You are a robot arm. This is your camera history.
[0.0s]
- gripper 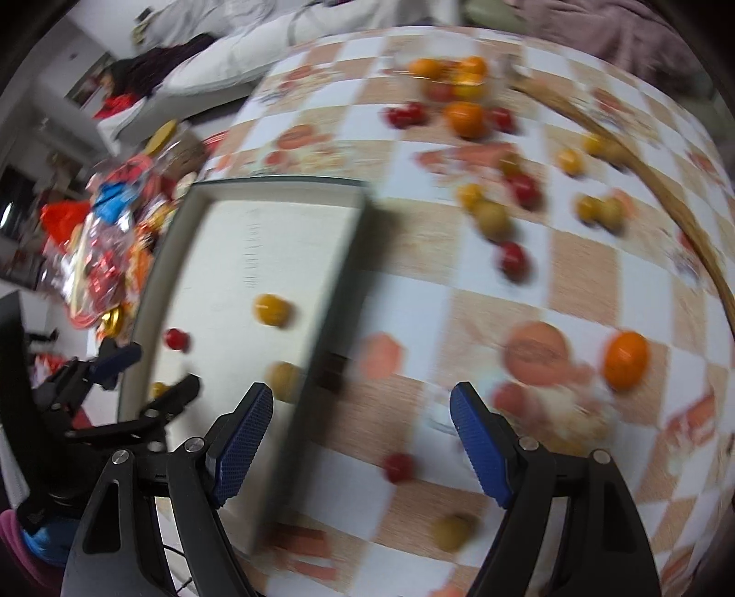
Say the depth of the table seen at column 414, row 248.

About 19.3 centimetres

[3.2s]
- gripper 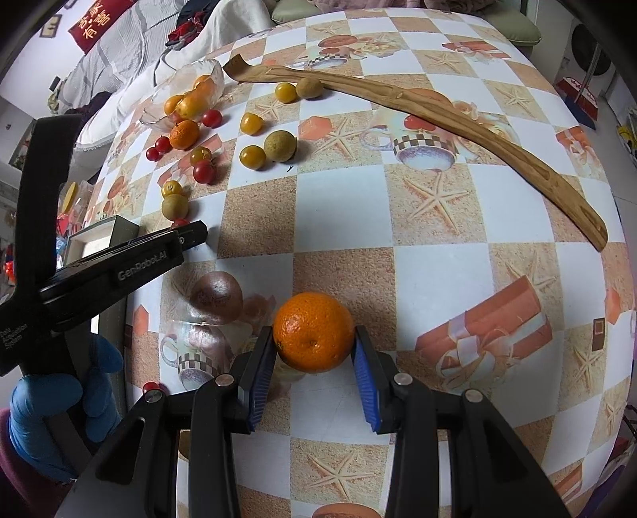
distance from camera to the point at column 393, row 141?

About 16.3 centimetres

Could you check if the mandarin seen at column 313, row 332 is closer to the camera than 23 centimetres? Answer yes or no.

Yes

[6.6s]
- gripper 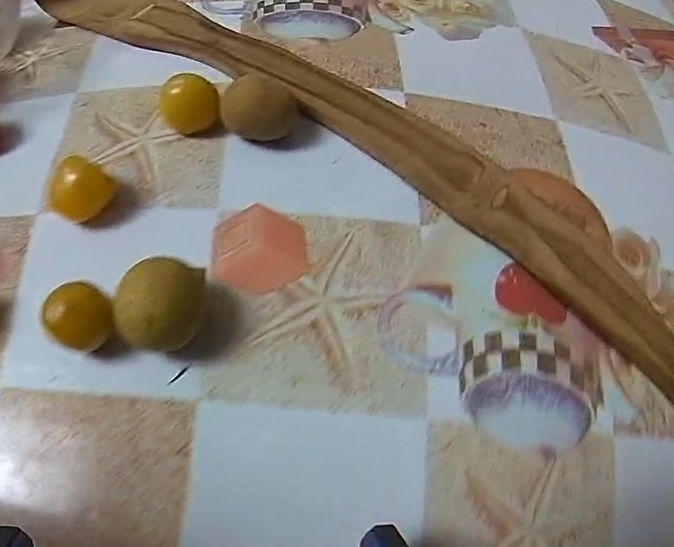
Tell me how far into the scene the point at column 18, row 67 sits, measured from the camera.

About 20.6 centimetres

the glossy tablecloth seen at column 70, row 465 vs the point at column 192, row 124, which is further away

The point at column 192, row 124

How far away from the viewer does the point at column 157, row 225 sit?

About 16.8 centimetres

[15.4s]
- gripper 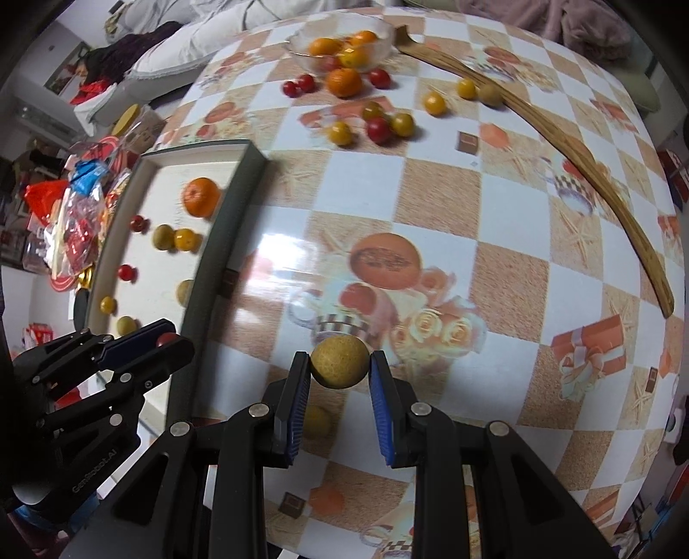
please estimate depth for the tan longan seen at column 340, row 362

About 10.8 centimetres

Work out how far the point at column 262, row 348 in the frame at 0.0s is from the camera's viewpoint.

About 20.5 centimetres

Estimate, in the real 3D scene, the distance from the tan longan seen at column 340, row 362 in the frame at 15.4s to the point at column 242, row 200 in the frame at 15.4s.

About 17.9 centimetres

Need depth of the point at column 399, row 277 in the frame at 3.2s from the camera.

About 14.3 centimetres

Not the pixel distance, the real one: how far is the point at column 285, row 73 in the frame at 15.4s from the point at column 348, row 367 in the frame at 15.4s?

About 36.0 centimetres

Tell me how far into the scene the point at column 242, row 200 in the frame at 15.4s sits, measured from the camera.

About 21.6 centimetres

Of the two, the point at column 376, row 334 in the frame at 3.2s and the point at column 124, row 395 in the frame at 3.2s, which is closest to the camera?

The point at column 376, row 334 in the frame at 3.2s

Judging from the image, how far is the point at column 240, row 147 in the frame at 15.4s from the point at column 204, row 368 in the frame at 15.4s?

About 21.0 centimetres

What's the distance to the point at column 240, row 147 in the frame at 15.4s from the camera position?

About 21.3 centimetres

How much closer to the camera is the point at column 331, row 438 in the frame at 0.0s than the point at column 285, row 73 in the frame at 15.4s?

7.3 centimetres

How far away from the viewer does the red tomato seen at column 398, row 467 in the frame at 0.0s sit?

About 15.0 centimetres

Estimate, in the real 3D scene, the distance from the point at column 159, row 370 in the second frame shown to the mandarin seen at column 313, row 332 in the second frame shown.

About 17.5 centimetres

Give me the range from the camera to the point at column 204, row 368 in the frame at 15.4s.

About 21.4 centimetres

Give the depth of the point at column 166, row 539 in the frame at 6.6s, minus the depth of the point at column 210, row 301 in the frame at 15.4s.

-9.0 centimetres

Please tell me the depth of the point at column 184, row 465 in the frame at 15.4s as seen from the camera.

About 5.2 centimetres

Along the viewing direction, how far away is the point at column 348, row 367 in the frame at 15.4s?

About 10.8 centimetres

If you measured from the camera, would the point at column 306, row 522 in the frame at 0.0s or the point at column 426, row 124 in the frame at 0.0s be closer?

The point at column 306, row 522 in the frame at 0.0s

